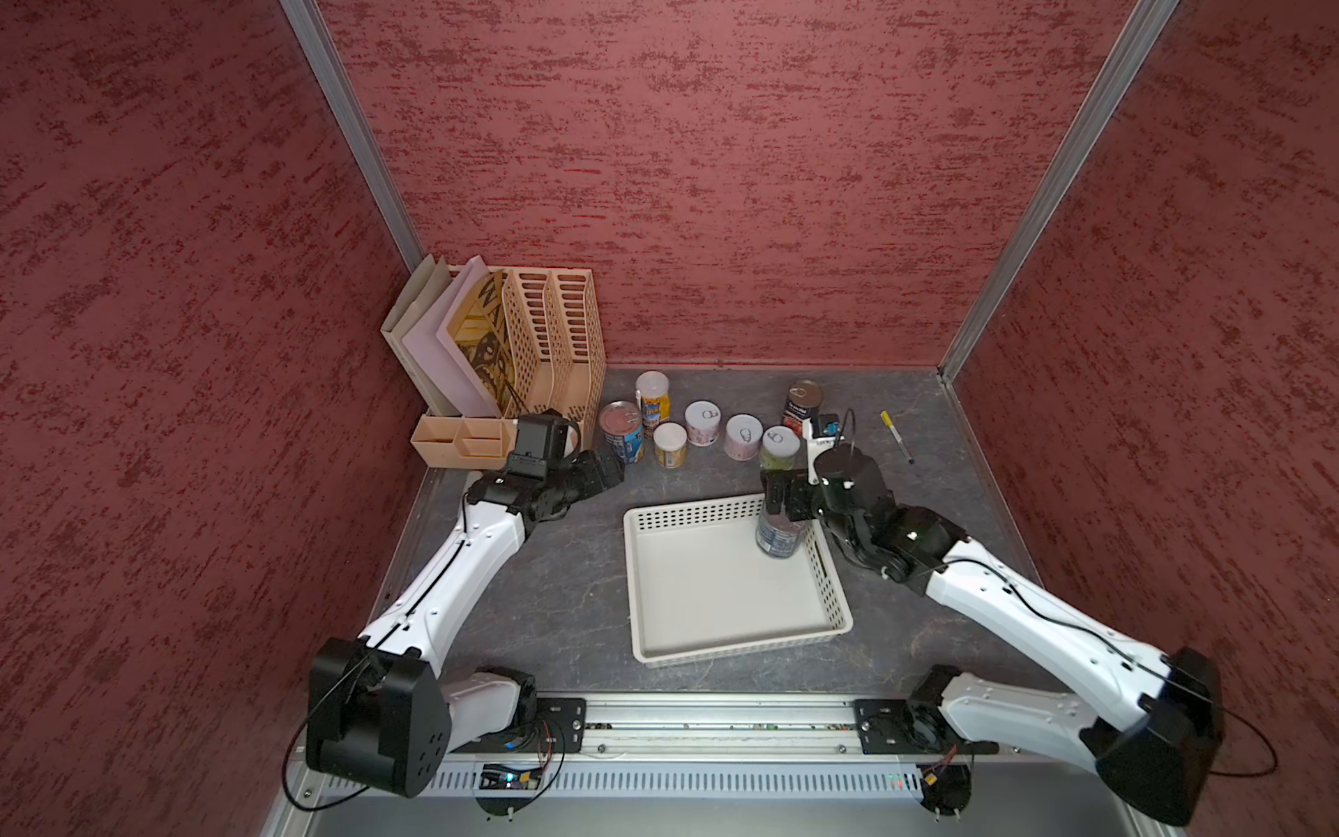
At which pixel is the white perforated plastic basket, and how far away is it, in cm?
(702, 584), 90.1 cm
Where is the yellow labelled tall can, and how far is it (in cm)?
(652, 387), 101.3 cm
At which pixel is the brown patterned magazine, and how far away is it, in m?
(479, 328), 0.984 m
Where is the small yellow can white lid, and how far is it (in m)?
(670, 439), 1.013 m
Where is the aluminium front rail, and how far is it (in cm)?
(612, 727), 76.8 cm
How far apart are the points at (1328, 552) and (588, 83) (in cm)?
109.4
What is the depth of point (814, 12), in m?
0.718
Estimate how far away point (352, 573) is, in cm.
85.6
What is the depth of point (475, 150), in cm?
87.2
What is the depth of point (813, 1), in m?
0.709
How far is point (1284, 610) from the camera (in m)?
0.568
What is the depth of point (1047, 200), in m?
0.918
